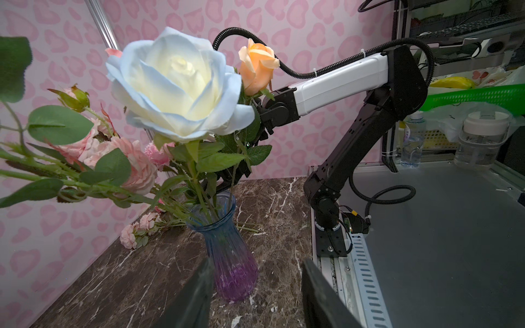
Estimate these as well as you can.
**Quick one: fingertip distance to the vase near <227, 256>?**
roughly 306 millimetres

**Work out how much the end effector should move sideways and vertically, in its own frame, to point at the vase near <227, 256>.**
58 millimetres to the left / 234 millimetres down

